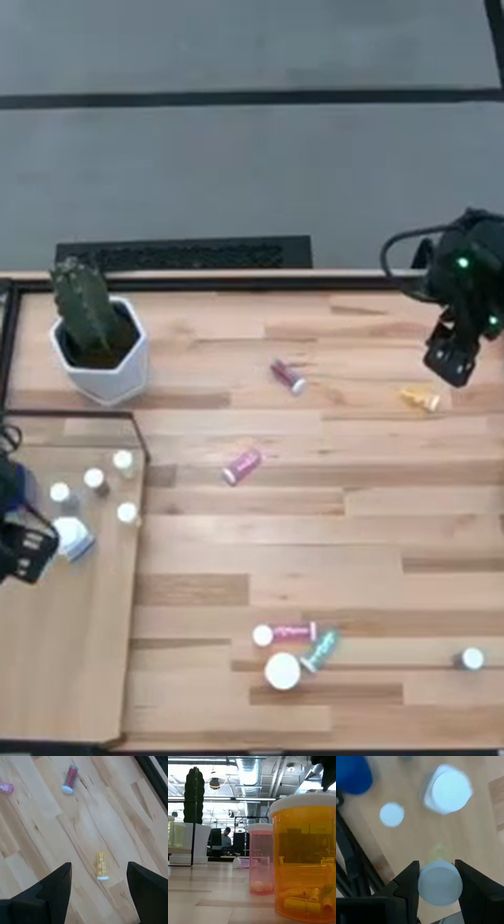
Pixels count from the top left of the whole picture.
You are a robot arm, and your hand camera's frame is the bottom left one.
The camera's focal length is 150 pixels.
**Question:** Estimate depth: the amber bottle at 101,865.
**Answer:** 36 cm.

**Question:** Say whether the arm needs to shift left or right to align with the amber bottle at 101,865.
**Answer:** Right.

